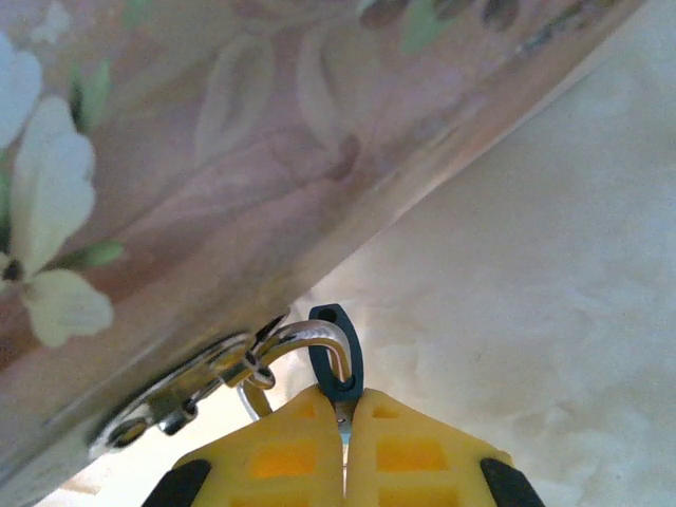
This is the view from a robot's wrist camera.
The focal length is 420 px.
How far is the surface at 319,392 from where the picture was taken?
3.5 inches.
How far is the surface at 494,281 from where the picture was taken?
4.6 inches.
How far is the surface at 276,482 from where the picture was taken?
2.3 inches.
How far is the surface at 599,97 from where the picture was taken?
4.5 inches.
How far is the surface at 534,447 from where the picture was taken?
4.5 inches.
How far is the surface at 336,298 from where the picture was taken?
4.8 inches.
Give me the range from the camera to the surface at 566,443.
4.5 inches.
